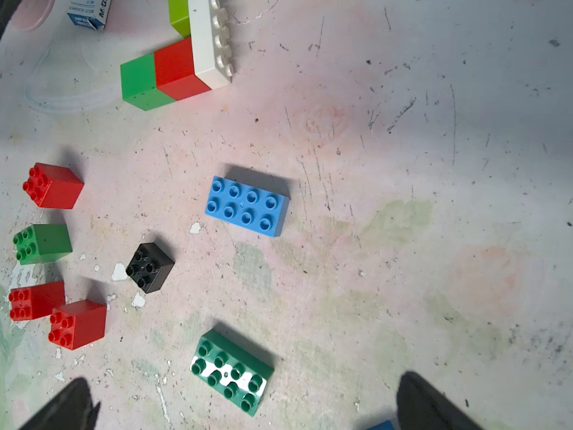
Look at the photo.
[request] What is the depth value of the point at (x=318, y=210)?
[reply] Around 26.0 cm.
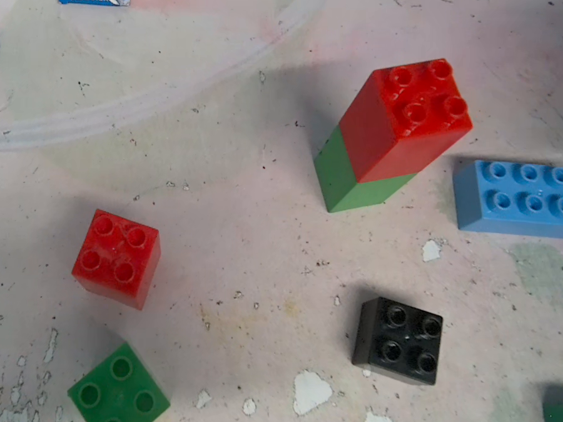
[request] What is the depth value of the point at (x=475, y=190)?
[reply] Around 25.8 cm.
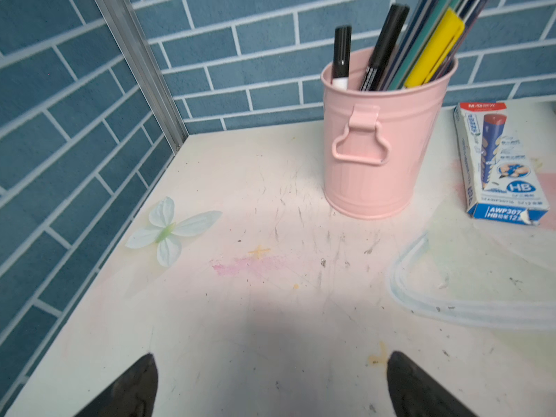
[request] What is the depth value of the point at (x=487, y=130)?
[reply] Around 28.4 cm.
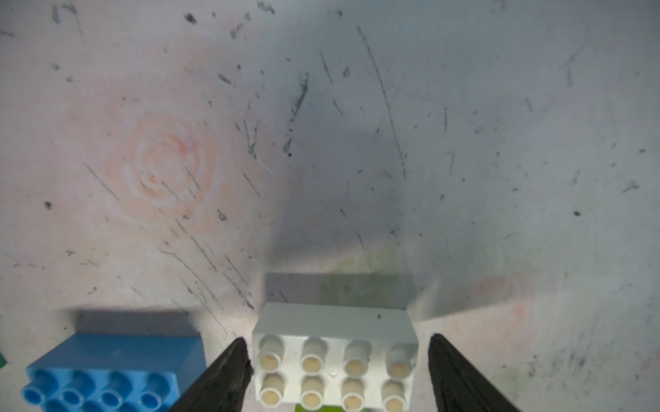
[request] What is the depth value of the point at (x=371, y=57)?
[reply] Around 8.3 cm.
